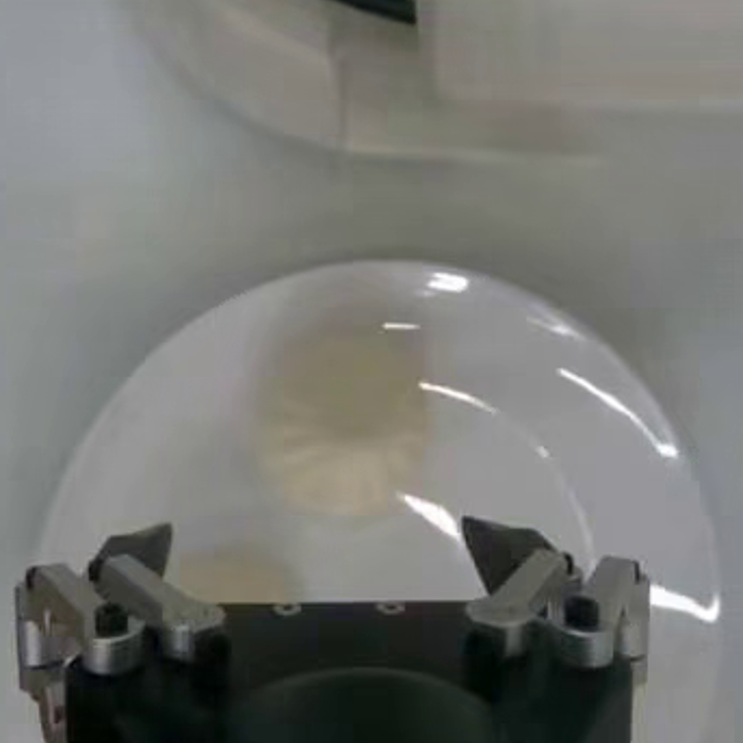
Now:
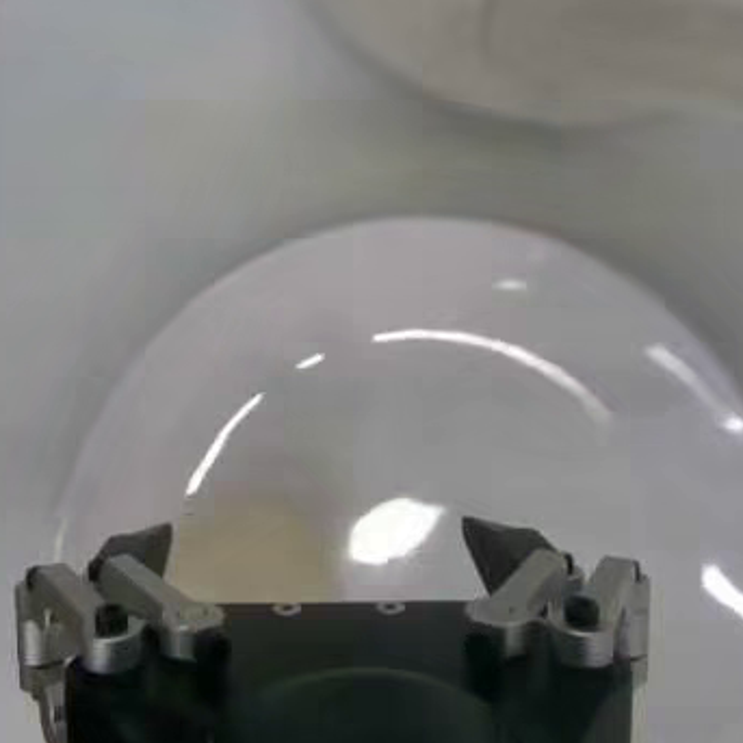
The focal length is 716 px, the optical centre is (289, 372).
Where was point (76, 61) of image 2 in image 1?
out of view
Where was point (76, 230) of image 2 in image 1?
[0, 332]
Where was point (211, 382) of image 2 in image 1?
[159, 457]
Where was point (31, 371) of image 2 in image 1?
out of view
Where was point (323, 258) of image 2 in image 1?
[244, 322]
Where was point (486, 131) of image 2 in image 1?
[375, 169]
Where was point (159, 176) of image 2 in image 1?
[71, 265]
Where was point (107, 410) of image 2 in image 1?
[63, 505]
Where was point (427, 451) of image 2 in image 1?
[374, 480]
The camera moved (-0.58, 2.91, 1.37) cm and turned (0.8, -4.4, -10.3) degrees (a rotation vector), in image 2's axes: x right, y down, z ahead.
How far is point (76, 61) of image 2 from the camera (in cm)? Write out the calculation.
In image 1: out of view, so can't triangulate
Depth ≈ 32.4 cm
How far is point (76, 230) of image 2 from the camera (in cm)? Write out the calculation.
In image 1: (0, 332)
Lens distortion: small
Corrected for the turn = (0, 332) rotated by (-0.8, 4.4, 10.3) degrees = (73, 298)
Disparity in y = 298 - 230 = 68 px
Pixels from centre = 298 - 372 = -74 px
Depth = (focal length * move down - pixels from centre * move ahead) / disparity = (716 * 2.91 - (-74) * 1.37) / 68 = (2083.56 - (-101.38)) / 68 = 2184.94 / 68 = 32.1 cm
